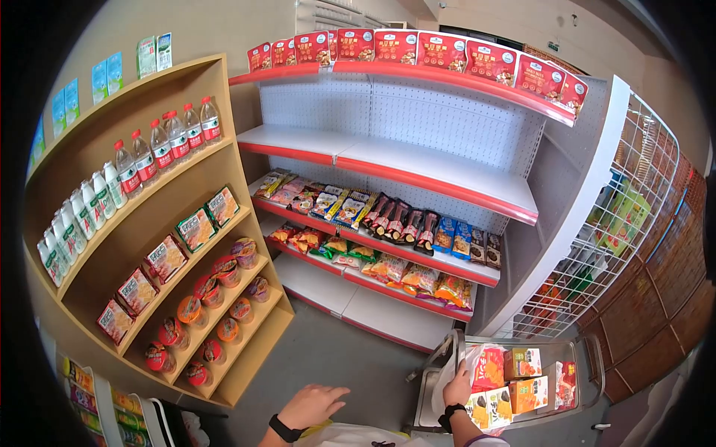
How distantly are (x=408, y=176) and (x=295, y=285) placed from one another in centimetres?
125.1

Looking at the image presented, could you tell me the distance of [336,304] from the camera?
4.952 ft

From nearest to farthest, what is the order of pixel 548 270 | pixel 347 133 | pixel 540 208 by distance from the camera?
pixel 548 270 < pixel 540 208 < pixel 347 133

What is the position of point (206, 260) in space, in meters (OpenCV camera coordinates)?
(-1.007, 0.186, 1.099)

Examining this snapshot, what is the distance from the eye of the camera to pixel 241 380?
113.2 cm

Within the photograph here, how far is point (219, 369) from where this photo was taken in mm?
895

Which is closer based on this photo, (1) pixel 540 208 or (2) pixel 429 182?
(2) pixel 429 182

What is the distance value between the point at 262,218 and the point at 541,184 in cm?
184.5

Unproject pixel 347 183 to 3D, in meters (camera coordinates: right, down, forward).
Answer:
(-0.143, -0.250, 1.224)

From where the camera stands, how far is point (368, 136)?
1018 millimetres

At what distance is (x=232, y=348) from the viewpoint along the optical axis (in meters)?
1.001

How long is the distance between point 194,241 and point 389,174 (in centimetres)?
75.4

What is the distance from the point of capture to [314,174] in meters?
1.300

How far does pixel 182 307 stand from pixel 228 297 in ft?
0.848

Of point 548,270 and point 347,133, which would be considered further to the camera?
point 347,133

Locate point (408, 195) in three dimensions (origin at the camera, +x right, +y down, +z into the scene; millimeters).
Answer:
(171, -171, 1119)

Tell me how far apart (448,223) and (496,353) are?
60.2cm

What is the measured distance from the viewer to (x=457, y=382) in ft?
1.699

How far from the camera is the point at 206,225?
2.276 ft

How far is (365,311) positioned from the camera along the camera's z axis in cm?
143.4

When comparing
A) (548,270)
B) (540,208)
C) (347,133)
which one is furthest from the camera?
(347,133)

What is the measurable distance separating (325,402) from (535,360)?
0.820m
